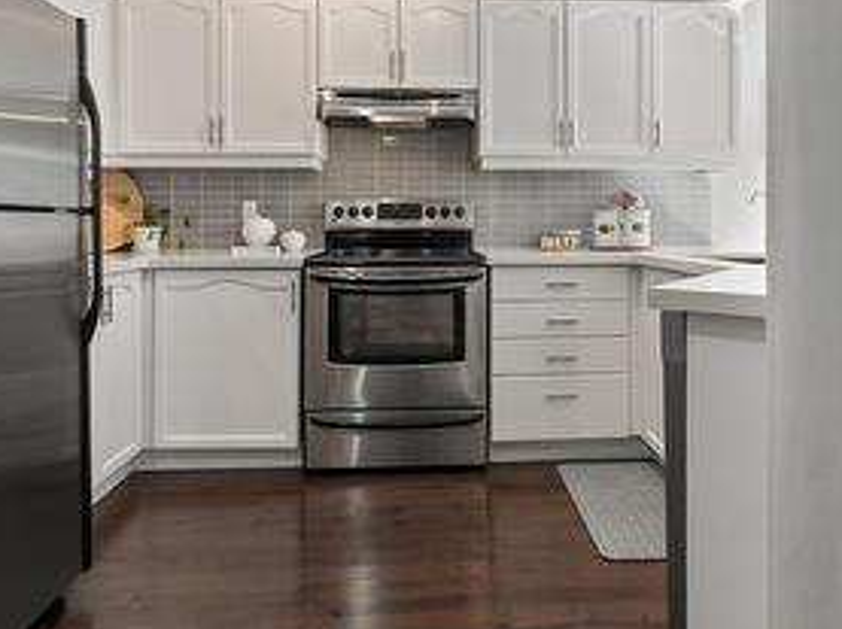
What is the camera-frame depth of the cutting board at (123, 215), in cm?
361.9
